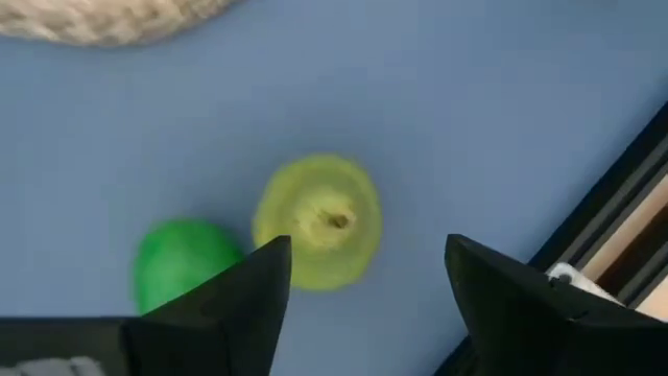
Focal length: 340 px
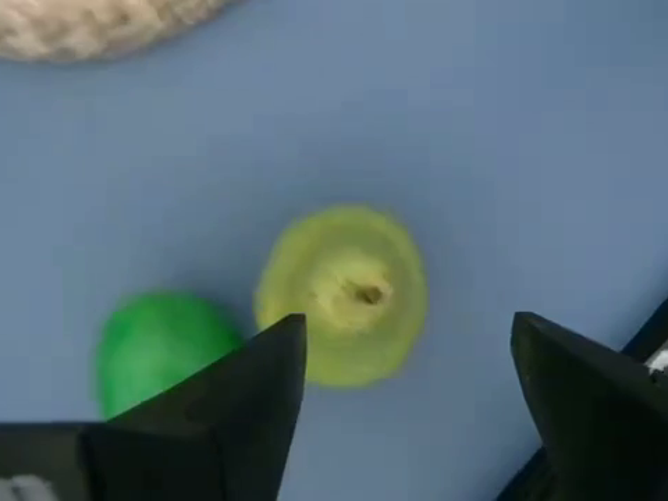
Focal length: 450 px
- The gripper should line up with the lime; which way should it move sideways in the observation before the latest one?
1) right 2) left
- 2)
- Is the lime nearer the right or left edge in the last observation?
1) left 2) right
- 1)
